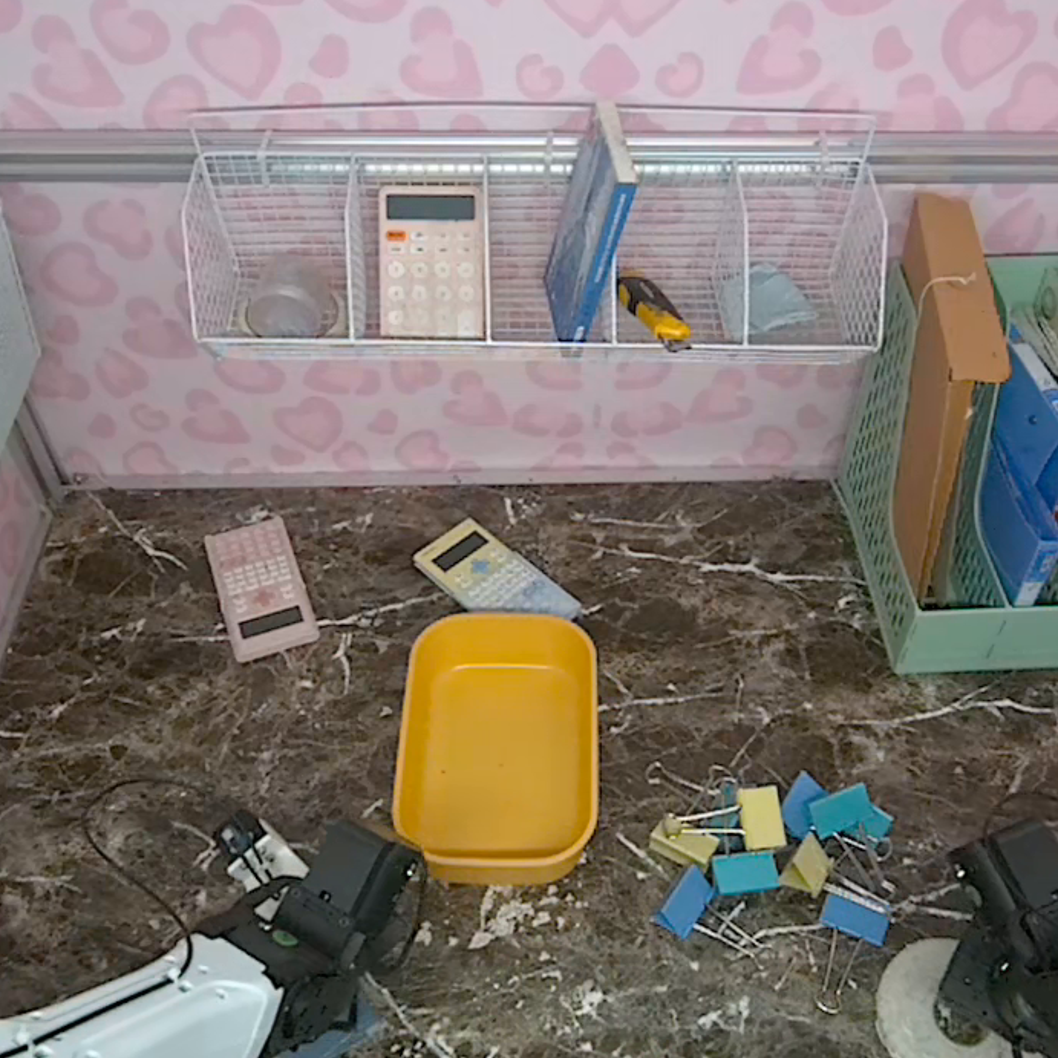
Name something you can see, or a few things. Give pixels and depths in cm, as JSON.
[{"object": "yellow black small toy", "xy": [639, 294], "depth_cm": 98.0}, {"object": "white orange calculator", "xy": [431, 271], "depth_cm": 96.3}, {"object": "brown folder", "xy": [951, 340], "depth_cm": 85.5}, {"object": "blue book in basket", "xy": [593, 224], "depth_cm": 88.9}, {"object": "blue cup in basket", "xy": [761, 300], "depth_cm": 103.4}, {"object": "blue folder", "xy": [1037, 440], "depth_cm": 98.4}]
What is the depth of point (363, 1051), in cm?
85.6
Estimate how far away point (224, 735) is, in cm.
103.8
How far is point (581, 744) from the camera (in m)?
0.97
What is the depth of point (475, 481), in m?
1.25
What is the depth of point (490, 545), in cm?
116.3
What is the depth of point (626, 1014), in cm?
87.2
